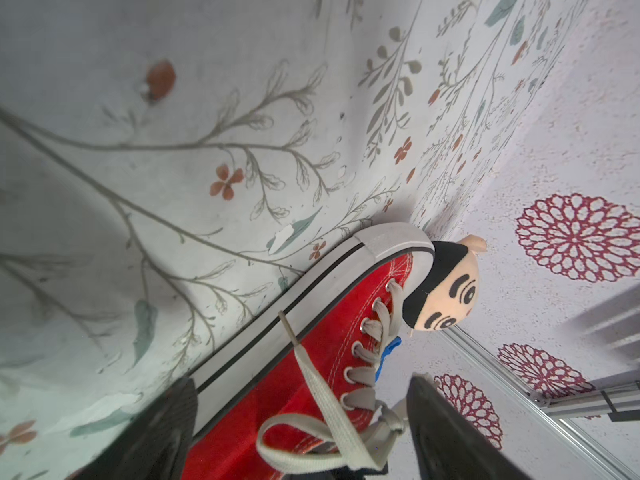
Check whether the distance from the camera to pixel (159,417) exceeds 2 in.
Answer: yes
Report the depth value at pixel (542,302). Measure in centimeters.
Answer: 60.4 cm
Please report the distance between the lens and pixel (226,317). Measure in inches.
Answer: 4.9 in
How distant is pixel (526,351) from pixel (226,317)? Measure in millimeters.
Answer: 855 mm
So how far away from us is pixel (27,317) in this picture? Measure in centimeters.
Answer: 6.1 cm
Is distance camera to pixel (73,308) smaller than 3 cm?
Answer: no
